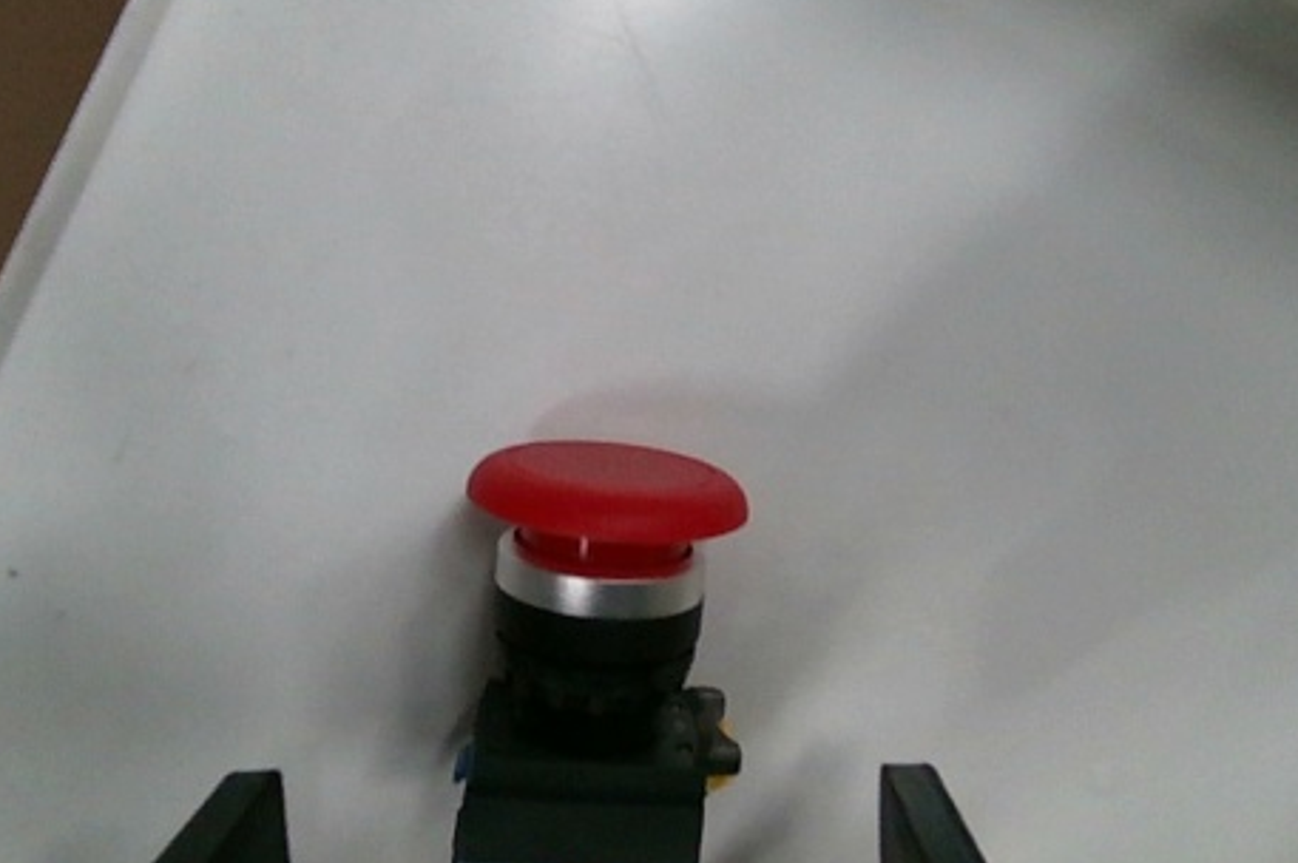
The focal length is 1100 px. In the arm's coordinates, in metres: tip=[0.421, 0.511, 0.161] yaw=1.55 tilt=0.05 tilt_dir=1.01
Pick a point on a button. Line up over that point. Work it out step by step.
Button: at (592, 705)
Where the gripper would land: (581, 793)
Offset right in the picture: about 0.003 m
Offset up in the picture: about 0.019 m
Picture right, in the arm's axes = (cos(yaw), sin(yaw)) = (cos(1.55), sin(1.55)) = (0.021, 1.000)
Picture up, in the arm's axes = (-sin(yaw), cos(yaw)) = (-1.000, 0.021)
Move = offset right * picture right + offset up * picture up = 0.003 * (0.021, 1.000) + 0.019 * (-1.000, 0.021) = (-0.019, 0.003) m
Target = tip + move = (0.421, 0.511) + (-0.019, 0.003) = (0.402, 0.514) m
Length of the move = sqrt((-0.019)^2 + 0.003^2) = 0.019 m
Already lined up (within 0.02 m)? 0.019 < 0.02, so yes
